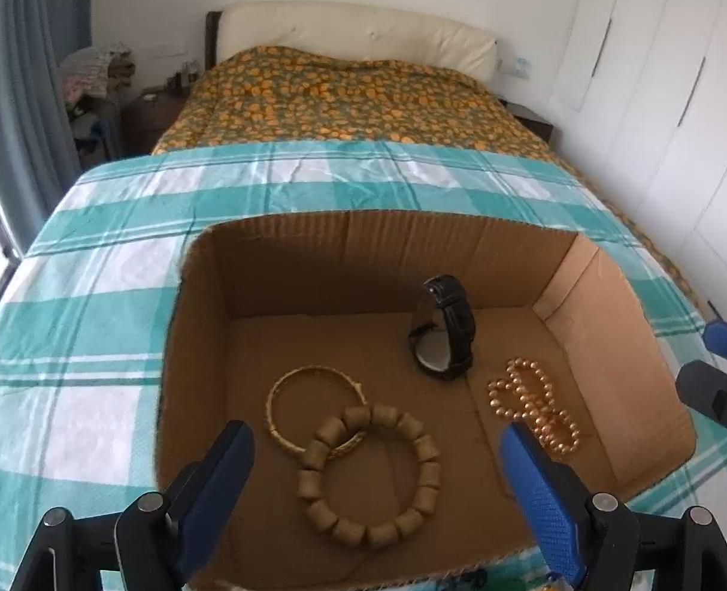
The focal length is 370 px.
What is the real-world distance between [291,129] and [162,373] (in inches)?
53.41

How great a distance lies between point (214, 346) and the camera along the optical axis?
0.726ft

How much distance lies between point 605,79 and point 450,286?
258.2cm

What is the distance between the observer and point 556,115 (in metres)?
2.27

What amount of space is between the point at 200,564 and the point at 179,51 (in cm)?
247.0

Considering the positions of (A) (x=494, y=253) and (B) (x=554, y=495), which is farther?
(A) (x=494, y=253)

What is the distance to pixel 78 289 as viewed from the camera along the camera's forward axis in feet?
0.92

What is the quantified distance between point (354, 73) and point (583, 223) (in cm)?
166.0

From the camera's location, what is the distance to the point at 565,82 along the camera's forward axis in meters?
2.10

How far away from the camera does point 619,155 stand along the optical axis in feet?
5.87

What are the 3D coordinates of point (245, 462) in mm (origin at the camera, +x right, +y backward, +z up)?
(-37, -101, -50)

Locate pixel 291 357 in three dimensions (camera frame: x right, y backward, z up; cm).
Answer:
(-5.0, -25.4, -4.3)

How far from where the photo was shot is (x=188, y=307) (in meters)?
0.18

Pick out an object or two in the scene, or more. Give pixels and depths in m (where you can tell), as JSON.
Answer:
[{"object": "gold bangle", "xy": [283, 410]}, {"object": "black watch", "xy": [448, 329], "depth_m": 0.233}, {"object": "checked cloth", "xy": [79, 291], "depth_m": 0.279}, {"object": "open cardboard box", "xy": [379, 267], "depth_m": 0.260}, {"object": "wooden bead bracelet", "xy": [373, 476]}]

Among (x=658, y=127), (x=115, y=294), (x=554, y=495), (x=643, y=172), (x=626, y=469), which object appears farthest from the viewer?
(x=643, y=172)

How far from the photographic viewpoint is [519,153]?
4.757ft

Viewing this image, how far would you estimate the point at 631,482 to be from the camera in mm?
189

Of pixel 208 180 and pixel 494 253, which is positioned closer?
pixel 494 253
